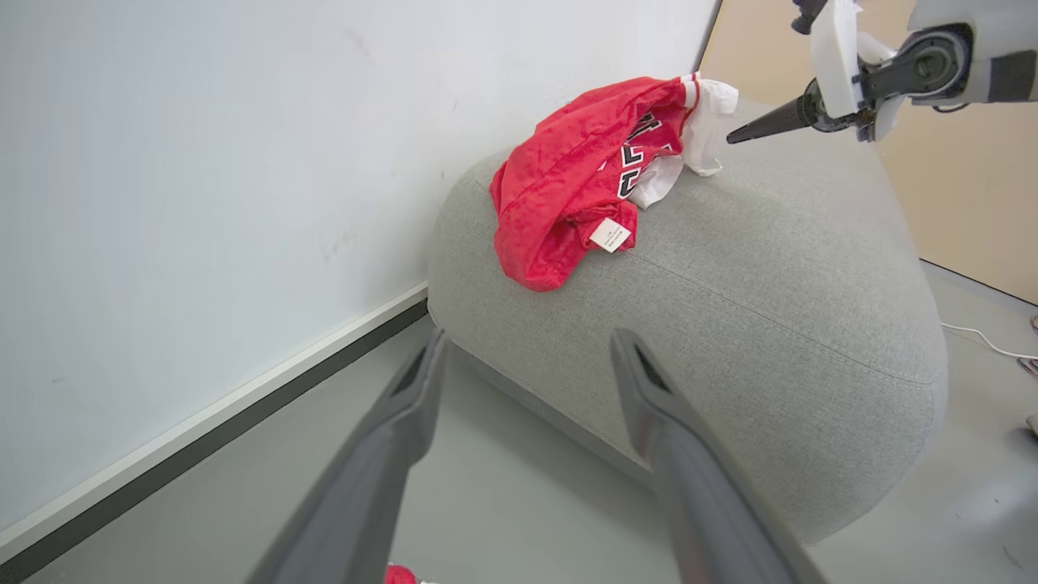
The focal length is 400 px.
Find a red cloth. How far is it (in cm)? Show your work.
Pixel: (556, 191)
Opposite edges: (497, 230), (680, 131)
Apparent size = √((680 − 497)² + (230 − 131)²) = 208 px
True size ≈ 20.5 cm
Depth = focal length × true size / apparent size = 400 × 20.5 / 208 = 39.4 cm
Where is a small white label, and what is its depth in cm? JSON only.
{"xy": [611, 234], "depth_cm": 36.2}
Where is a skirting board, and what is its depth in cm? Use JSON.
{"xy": [351, 331], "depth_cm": 59.5}
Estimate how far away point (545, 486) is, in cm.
52.3
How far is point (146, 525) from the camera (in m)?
0.415
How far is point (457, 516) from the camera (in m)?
0.477
